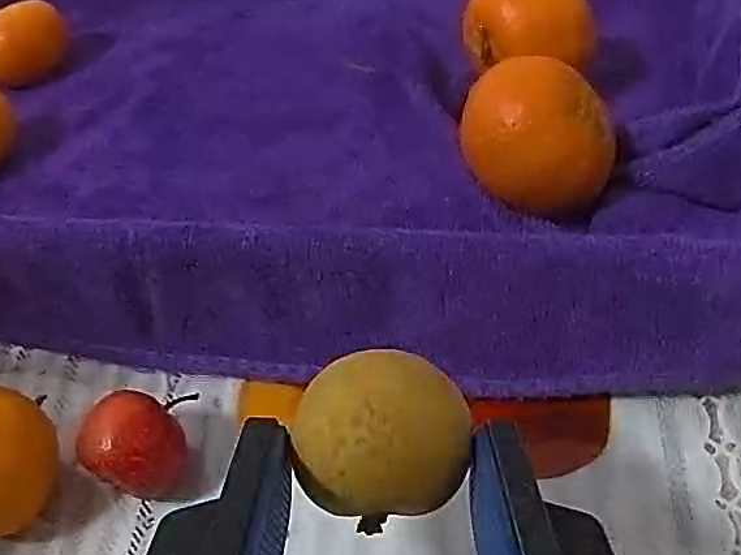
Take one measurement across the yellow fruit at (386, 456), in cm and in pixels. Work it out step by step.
True size ~ 2.4 cm
Opposite edges: (352, 354), (406, 513)
Size in pixels = sqrt((406 - 352)**2 + (513 - 354)**2) = 168 px
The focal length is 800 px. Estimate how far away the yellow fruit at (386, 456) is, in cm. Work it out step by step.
Distance = focal length * true size / size in pixels = 800 * 2.4 / 168 = 11.4 cm
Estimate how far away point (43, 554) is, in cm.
15.2
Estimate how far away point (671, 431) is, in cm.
15.8
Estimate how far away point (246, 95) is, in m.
0.27
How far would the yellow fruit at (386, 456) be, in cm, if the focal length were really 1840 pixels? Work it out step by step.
Distance = focal length * true size / size in pixels = 1840 * 2.4 / 168 = 26.3 cm
